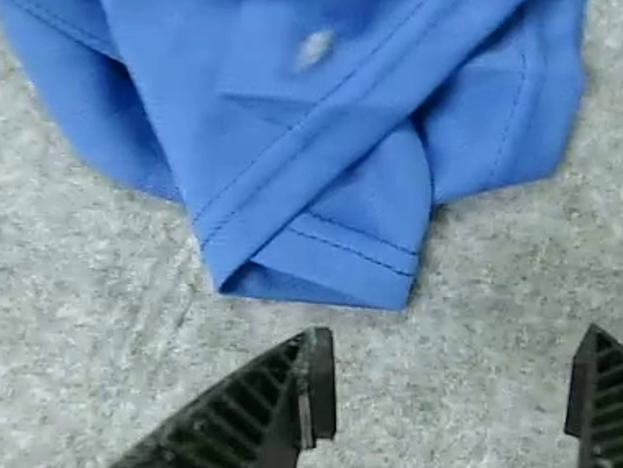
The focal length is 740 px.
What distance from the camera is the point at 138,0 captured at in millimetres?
166

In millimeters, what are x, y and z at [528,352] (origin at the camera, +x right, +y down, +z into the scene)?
(59, 32, 199)

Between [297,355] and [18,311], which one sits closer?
[297,355]

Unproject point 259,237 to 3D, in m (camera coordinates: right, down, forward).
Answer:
(-0.012, 0.001, 0.174)

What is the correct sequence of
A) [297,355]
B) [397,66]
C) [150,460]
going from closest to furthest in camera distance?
[150,460], [297,355], [397,66]

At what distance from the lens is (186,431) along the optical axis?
103 millimetres

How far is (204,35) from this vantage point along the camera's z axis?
0.167m

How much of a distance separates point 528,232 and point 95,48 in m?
0.118

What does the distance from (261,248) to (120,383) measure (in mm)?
60

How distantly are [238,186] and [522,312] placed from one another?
0.084 meters

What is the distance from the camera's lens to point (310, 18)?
16.6 cm

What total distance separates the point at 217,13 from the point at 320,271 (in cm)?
6.2

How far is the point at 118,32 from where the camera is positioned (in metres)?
0.169

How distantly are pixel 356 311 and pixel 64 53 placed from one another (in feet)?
0.316

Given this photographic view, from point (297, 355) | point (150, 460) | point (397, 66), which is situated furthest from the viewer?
point (397, 66)

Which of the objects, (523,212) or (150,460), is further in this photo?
(523,212)

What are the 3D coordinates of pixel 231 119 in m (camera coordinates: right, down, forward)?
(-0.018, -0.026, 0.171)

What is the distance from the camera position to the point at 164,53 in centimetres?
16.8

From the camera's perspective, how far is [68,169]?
0.657 feet

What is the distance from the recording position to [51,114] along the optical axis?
18.7cm

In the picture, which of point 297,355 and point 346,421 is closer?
point 297,355

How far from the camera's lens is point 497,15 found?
0.558 feet
